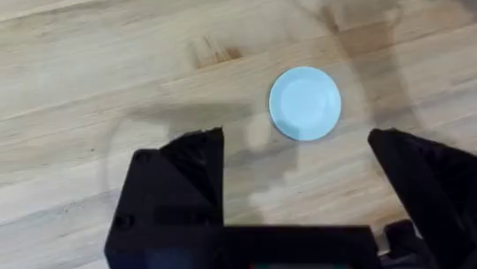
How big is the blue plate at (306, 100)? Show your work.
Actual size ≈ 11.3 cm
Opposite edges: (304, 67), (304, 139)
Apparent size = 139 - 67 = 72 px
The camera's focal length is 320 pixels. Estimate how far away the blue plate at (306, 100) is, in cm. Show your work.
Distance from the camera = focal length × actual size / apparent size = 320 × 11.3 / 72 = 50.2 cm
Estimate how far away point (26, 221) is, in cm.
45.5
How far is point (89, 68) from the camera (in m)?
0.473
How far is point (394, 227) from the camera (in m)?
0.506
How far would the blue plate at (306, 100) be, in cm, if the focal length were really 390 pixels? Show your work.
Distance from the camera = focal length × actual size / apparent size = 390 × 11.3 / 72 = 61.2 cm
